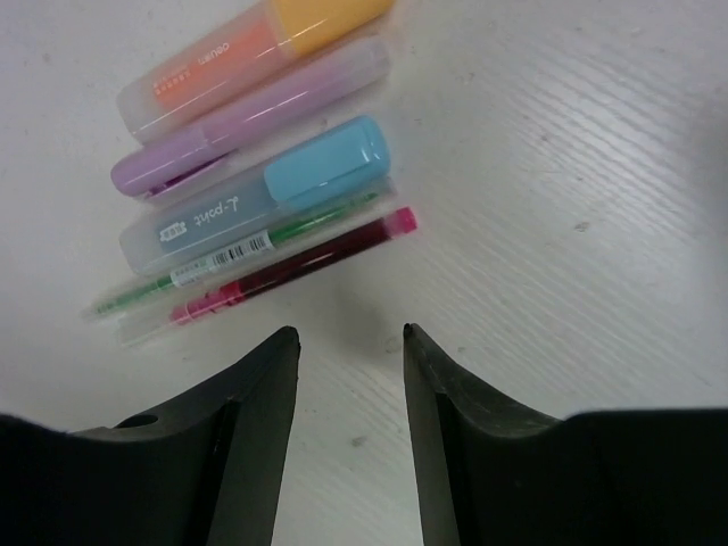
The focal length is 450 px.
<question>Could you tell me how far to the left or right the thin green pen seen at (294,230) is from the fingers, in cm?</question>
<answer>2 cm to the left</answer>
<question>Tool tip moves 10 cm along its heading. Still short of the orange highlighter seen at (276,33) afterwards?</question>
<answer>no</answer>
<question>how far do I still have to push forward to be even with the thin green pen seen at (294,230)
Report lengths in cm.</question>
<answer>around 4 cm</answer>
<question>Is the orange highlighter seen at (276,33) on the gripper's line, within 4 cm?</question>
<answer>no</answer>
